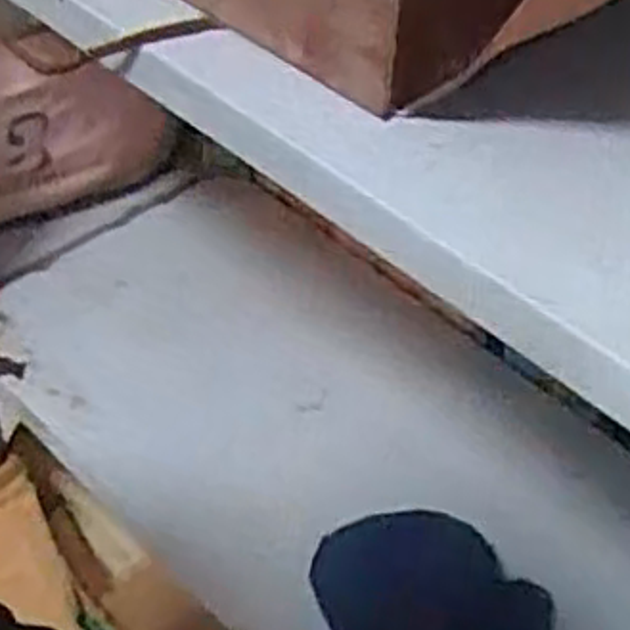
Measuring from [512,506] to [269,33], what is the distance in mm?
425

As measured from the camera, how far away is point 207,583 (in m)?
0.766

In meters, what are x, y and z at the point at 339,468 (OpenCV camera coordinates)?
(0.017, 0.104, 0.816)

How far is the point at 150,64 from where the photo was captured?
485mm

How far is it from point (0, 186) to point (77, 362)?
0.618 ft

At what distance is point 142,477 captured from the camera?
0.816 m

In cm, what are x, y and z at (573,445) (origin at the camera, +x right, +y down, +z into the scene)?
(18.3, 9.1, 83.2)

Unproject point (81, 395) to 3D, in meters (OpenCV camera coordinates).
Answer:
(-0.169, 0.057, 0.864)

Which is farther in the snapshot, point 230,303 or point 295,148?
point 230,303

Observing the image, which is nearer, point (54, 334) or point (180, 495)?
point (180, 495)

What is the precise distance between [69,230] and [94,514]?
0.245 metres

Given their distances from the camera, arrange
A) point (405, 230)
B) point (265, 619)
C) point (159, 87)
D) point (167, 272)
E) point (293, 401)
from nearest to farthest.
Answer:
point (405, 230), point (159, 87), point (265, 619), point (293, 401), point (167, 272)

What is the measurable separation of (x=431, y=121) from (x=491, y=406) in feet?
1.447

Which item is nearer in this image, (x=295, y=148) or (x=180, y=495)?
(x=295, y=148)

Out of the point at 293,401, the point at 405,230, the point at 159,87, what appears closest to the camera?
the point at 405,230

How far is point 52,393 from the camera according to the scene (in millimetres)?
861

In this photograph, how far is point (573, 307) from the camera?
38.1 cm

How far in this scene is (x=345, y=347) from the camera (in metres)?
0.903

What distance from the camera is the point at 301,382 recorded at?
2.868 ft

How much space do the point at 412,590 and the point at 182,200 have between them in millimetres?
416

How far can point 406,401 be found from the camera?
854 millimetres

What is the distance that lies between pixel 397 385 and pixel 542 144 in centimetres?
44.9

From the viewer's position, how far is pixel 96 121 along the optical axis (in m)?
0.917
